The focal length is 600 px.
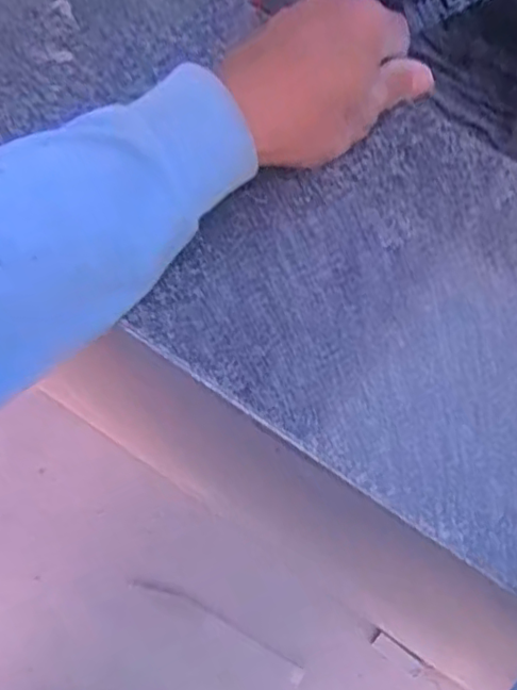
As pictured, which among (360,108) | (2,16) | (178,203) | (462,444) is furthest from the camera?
(2,16)

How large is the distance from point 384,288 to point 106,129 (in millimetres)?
157

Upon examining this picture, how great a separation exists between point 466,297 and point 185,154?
16.4cm

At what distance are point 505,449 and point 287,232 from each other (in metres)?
0.17

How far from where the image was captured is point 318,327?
33.7 centimetres

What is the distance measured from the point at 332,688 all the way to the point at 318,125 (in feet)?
1.87

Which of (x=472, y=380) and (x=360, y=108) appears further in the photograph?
(x=360, y=108)

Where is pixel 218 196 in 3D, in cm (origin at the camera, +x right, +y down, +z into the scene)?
(-1.9, -7.0, 35.4)

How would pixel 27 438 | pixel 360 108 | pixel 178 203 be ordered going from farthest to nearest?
pixel 27 438
pixel 360 108
pixel 178 203

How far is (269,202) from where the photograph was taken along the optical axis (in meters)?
0.37

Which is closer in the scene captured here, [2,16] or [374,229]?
[374,229]

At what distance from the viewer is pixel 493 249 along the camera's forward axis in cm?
36.0

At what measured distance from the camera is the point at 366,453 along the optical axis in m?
0.30

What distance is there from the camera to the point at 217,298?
34.7 cm

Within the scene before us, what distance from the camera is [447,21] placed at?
180.1 centimetres

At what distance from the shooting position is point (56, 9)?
0.44 m

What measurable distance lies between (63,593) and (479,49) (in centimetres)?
174.4

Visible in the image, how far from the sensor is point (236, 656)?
0.65 m

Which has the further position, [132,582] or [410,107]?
[132,582]

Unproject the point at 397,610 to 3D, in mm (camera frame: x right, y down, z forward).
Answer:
(165, 314, 648)

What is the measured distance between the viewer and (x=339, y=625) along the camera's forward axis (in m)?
0.65

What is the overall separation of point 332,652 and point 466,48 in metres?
1.69

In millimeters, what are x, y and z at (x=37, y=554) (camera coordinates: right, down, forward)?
(-269, 262, 720)
